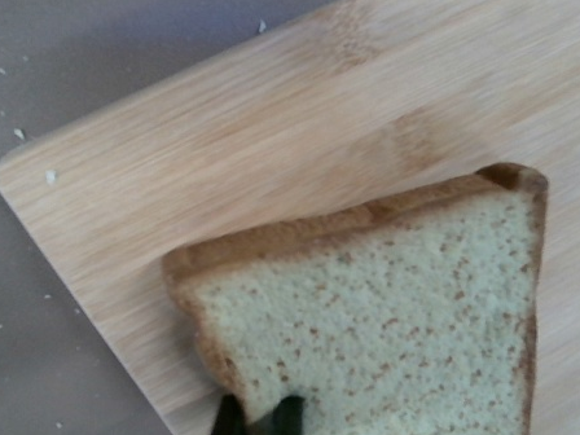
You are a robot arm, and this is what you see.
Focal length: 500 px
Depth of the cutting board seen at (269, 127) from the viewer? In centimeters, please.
14.4
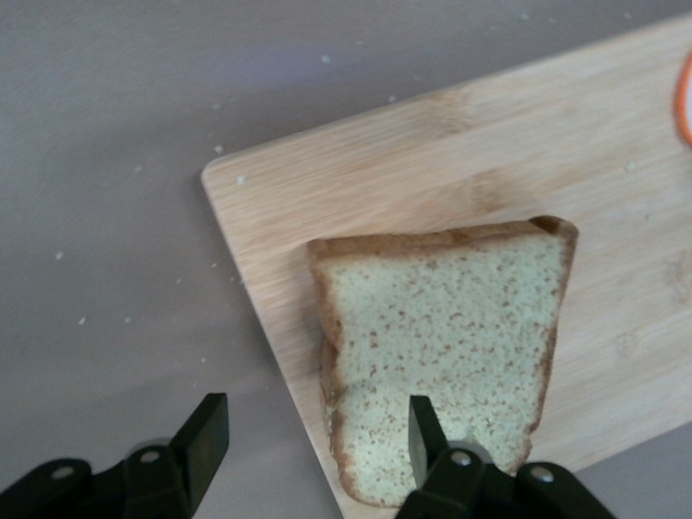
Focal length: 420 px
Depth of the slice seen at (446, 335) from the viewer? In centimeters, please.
18.3
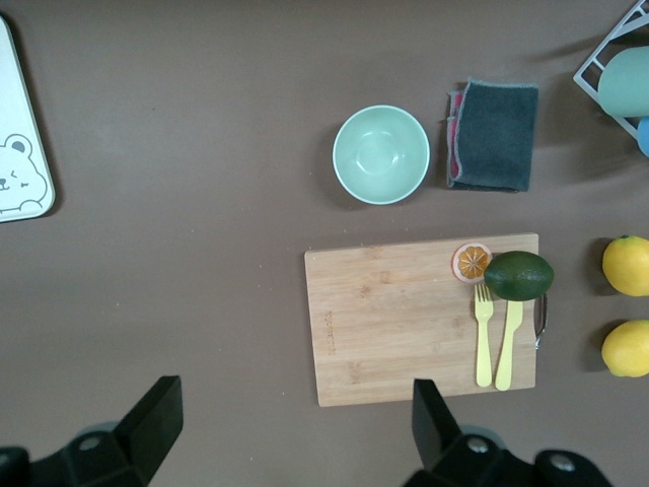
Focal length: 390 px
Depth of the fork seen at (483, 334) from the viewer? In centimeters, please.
57.0
